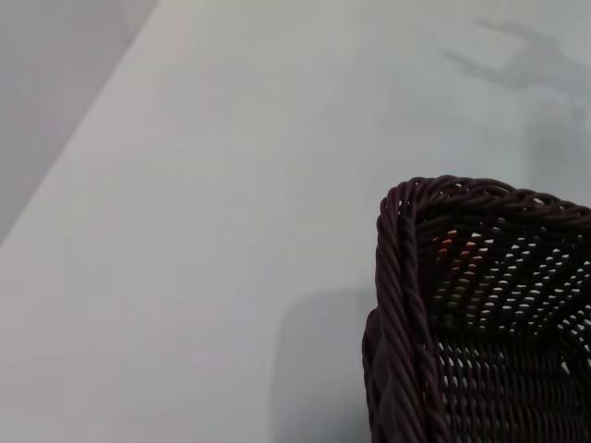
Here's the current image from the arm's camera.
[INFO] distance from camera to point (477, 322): 15.6 inches
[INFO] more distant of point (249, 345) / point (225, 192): point (225, 192)
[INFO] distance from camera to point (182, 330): 16.7 inches
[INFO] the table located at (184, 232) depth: 18.4 inches
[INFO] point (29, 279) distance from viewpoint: 17.1 inches
